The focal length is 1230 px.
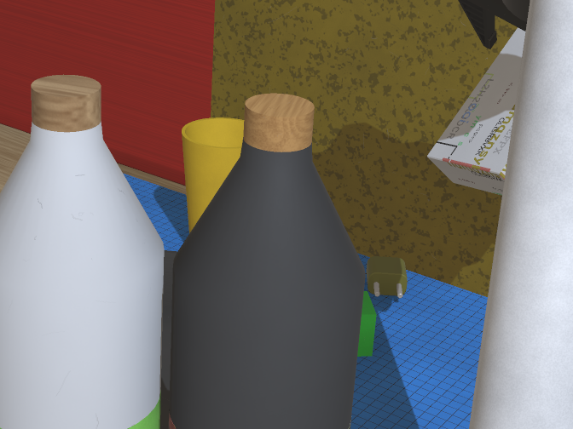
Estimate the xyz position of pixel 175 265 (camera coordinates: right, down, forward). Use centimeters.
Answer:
(-5.0, 2.3, 55.6)

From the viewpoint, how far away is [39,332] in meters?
0.54

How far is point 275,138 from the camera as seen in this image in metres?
0.52

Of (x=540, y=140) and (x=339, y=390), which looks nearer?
(x=540, y=140)

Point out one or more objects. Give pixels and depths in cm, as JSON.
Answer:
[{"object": "plug", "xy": [386, 276], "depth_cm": 103.0}, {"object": "bottle", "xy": [267, 290], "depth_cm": 52.4}]

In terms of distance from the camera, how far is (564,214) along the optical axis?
524mm

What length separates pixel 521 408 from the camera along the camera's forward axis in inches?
21.43

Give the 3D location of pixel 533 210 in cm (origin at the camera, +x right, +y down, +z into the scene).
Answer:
(10.6, -0.2, 53.0)

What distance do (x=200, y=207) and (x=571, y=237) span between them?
558 mm

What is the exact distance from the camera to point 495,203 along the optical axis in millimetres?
1200

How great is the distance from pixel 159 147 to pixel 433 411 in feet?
6.60

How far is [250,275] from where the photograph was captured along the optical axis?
1.722ft

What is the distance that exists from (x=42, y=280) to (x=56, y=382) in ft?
0.17

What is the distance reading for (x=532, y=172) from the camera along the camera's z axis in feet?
1.74

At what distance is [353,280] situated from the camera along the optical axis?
0.55 meters

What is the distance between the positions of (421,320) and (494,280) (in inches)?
17.84
